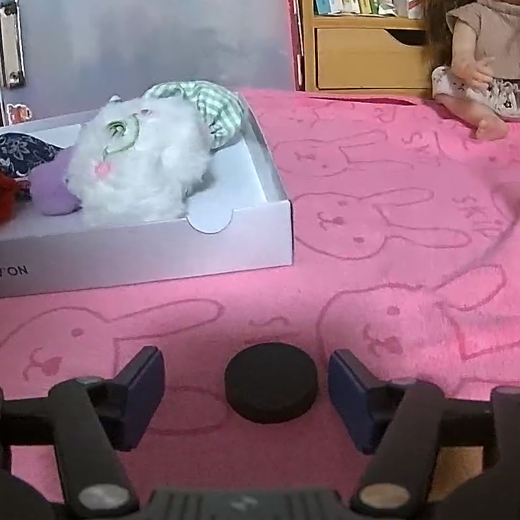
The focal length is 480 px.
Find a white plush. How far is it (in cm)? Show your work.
Position in the image: (146, 180)
Opposite edges: (68, 166), (209, 156)
Size in the image = sqrt((209 - 68)^2 + (166 - 156)^2) = 141 px
Physical size: about 8.1 cm
Distance from the camera = focal length * physical size / size in the image = 480 * 8.1 / 141 = 27.6 cm
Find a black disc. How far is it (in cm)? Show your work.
Position in the image: (271, 380)
Opposite edges: (224, 383), (317, 383)
Size in the image = 317 - 224 = 93 px
Physical size: about 3.3 cm
Distance from the camera = focal length * physical size / size in the image = 480 * 3.3 / 93 = 17.0 cm
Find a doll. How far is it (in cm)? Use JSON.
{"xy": [508, 14], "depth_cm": 39.2}
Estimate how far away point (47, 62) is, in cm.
46.3
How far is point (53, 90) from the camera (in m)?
0.474
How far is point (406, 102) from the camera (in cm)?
47.5
